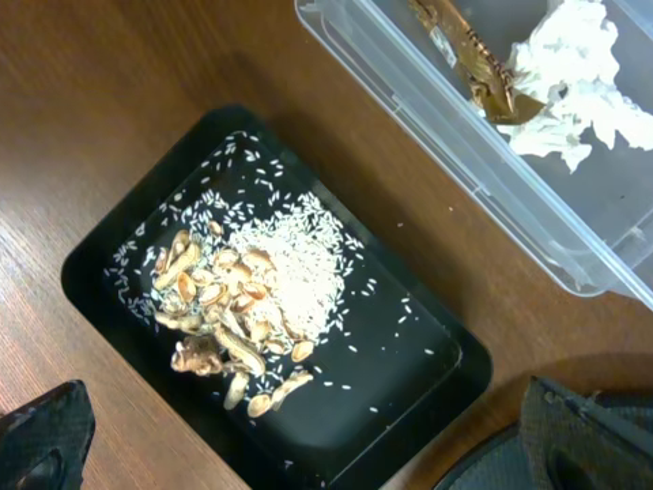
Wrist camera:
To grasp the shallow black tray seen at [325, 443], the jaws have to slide right.
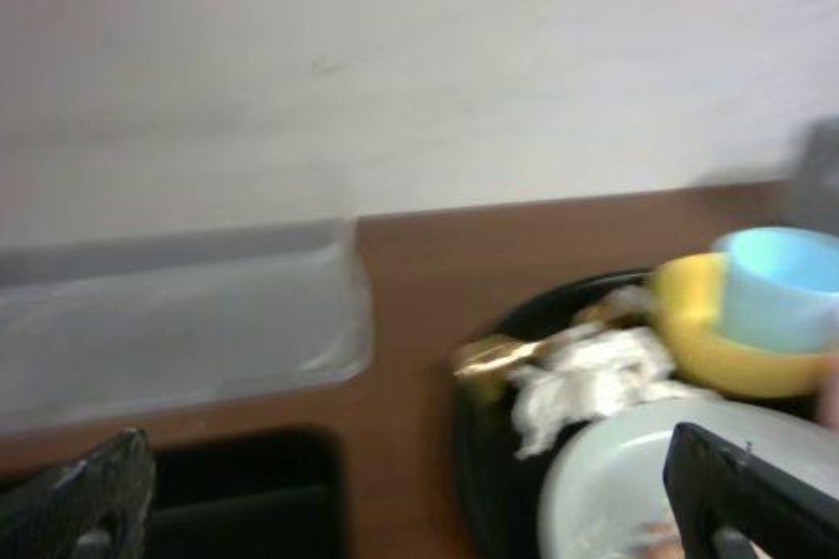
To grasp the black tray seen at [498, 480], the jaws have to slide right.
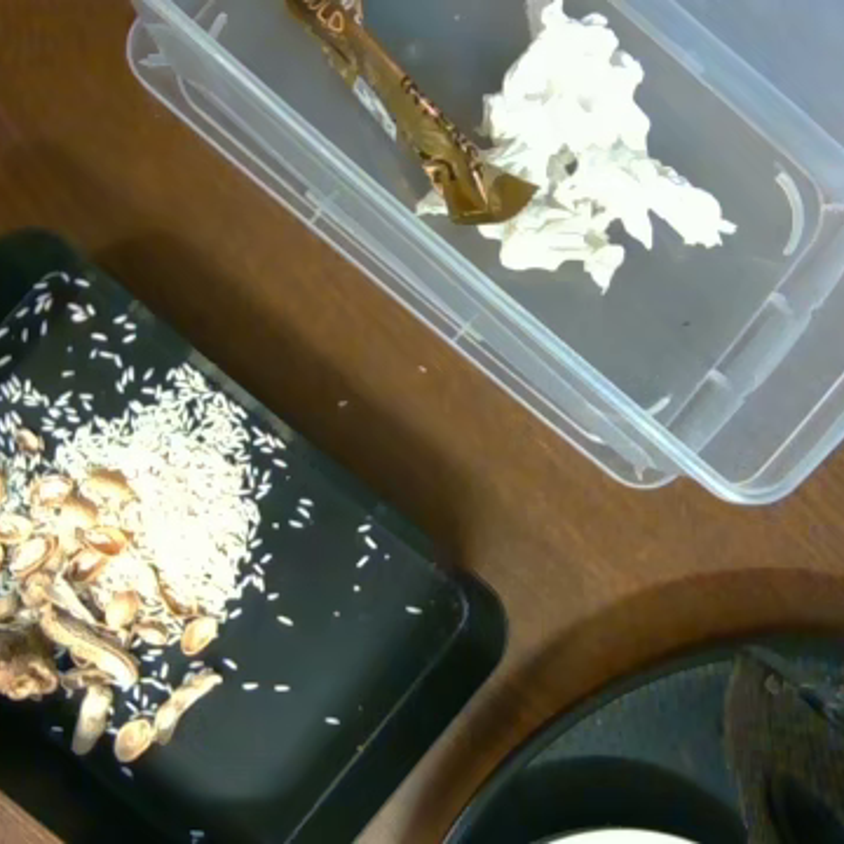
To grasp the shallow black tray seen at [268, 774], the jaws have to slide left.
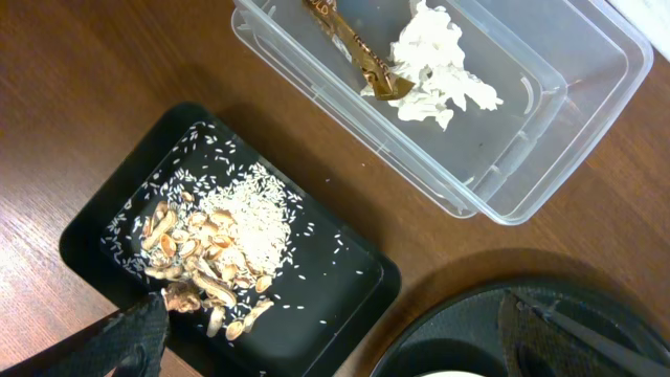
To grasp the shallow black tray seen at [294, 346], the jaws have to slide left.
